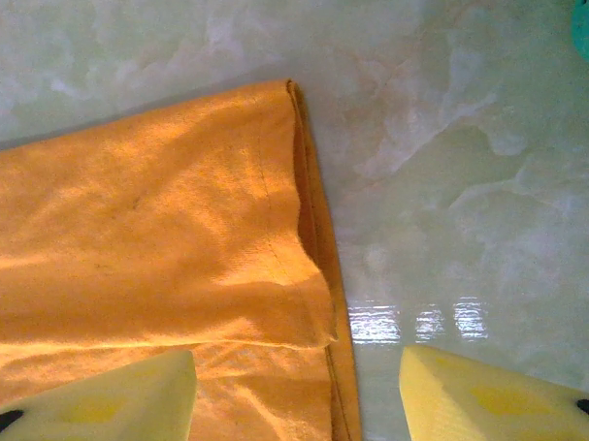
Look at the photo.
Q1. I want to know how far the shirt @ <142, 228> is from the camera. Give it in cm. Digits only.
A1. 17.5

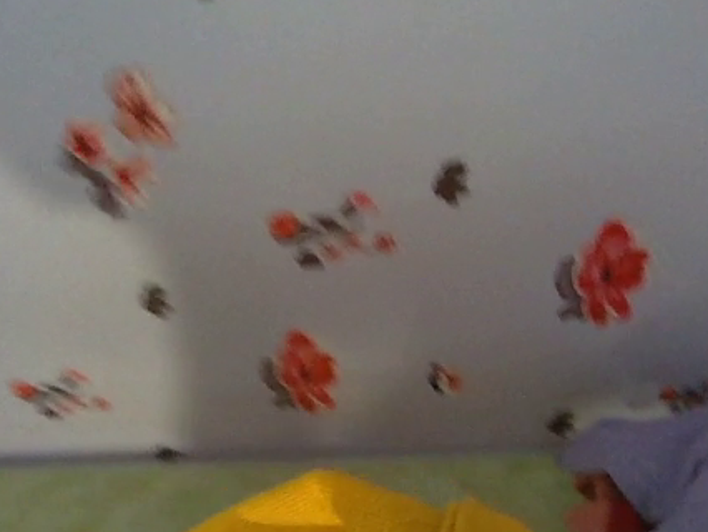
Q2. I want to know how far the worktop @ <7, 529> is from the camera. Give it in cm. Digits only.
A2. 73.8

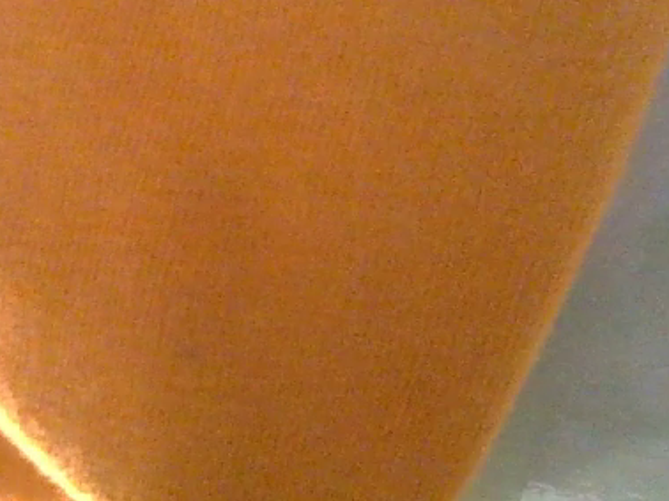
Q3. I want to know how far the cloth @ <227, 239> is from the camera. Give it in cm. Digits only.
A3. 6.9

